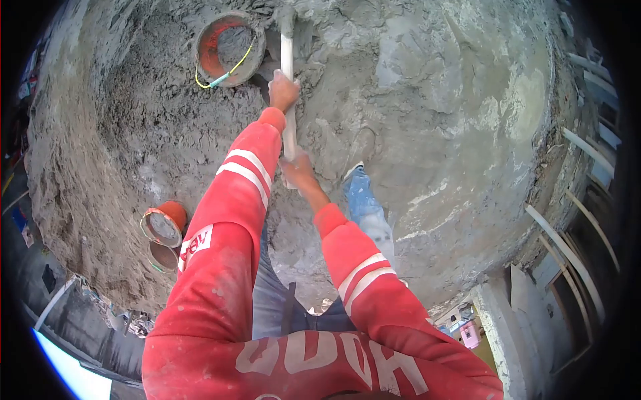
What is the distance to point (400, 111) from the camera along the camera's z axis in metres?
0.857

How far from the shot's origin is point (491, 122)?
0.837 meters

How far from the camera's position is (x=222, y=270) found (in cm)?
19.9

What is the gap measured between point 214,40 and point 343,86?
1.956 feet

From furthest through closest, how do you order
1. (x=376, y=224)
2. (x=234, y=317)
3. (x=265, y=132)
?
(x=376, y=224) > (x=265, y=132) > (x=234, y=317)

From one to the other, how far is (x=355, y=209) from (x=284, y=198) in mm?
462

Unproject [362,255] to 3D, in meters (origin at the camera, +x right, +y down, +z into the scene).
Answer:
(0.082, 0.114, 0.345)

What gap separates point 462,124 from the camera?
856 millimetres

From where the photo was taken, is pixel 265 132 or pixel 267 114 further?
pixel 267 114

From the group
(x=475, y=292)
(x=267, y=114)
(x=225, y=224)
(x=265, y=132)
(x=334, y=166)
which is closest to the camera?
(x=225, y=224)

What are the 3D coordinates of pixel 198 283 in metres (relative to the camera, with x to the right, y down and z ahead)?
(-0.128, 0.100, 0.179)

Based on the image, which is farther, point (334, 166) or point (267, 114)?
point (334, 166)

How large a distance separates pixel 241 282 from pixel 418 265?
58.90 inches

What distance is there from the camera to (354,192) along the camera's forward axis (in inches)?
30.20

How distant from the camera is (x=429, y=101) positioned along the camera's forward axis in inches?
31.63

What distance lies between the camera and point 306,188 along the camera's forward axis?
44.7 centimetres

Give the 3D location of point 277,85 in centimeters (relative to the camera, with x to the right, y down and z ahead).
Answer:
(-9.7, -26.4, 45.3)

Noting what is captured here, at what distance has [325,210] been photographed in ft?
1.329

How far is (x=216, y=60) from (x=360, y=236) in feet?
2.851

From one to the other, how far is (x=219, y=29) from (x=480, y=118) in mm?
1361

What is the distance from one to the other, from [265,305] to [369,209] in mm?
445

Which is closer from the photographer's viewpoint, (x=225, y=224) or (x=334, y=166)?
(x=225, y=224)

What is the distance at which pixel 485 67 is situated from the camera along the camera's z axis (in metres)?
0.662
